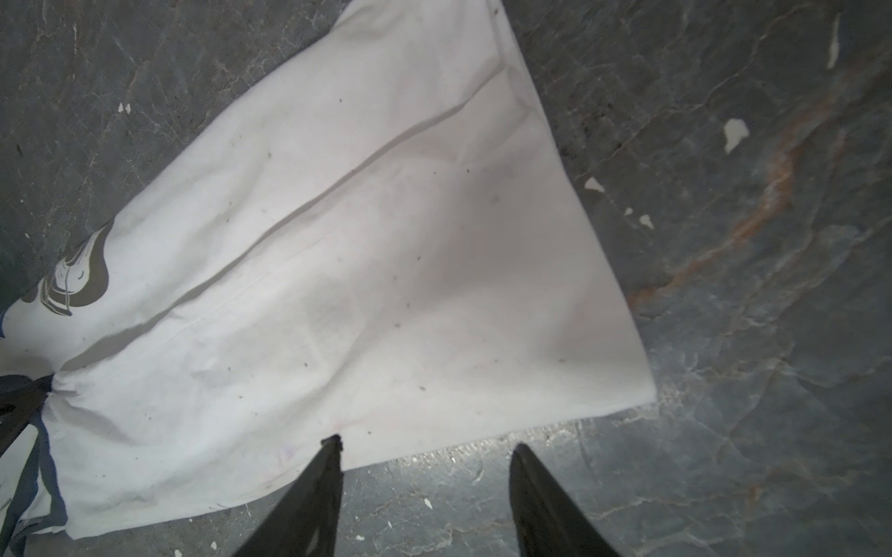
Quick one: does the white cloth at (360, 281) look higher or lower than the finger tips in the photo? Higher
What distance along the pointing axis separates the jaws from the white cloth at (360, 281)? 0.079 meters
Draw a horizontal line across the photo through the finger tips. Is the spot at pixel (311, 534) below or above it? Below
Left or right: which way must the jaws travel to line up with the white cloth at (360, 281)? Left
